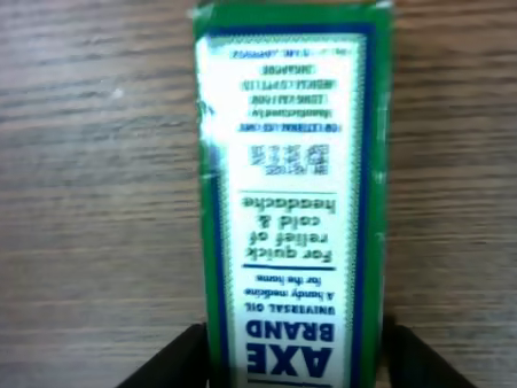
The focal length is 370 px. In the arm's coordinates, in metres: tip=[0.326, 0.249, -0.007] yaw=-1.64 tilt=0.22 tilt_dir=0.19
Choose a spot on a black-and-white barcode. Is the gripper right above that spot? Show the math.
Black-and-white barcode: at (286, 160)
Spot straight below the gripper: (298, 342)
Offset right in the picture ≈ 0.000 m
Offset up in the picture ≈ 0.048 m
Picture right, in the arm's axes = (cos(yaw), sin(yaw)) = (cos(-1.64), sin(-1.64)) = (-0.069, -0.998)
Picture up, in the arm's axes = (-sin(yaw), cos(yaw)) = (0.998, -0.069)
Move = offset right · picture right + offset up · picture up = 0.000 · (-0.069, -0.998) + 0.048 · (0.998, -0.069) = (0.048, -0.003) m
Goal = tip + move = (0.326, 0.249) + (0.048, -0.003) = (0.374, 0.246) m
Distance to move = √(0.048² + (-0.003)²) = 0.048 m
Lined up (within 0.02 m)? 0.048 ≥ 0.02, so no
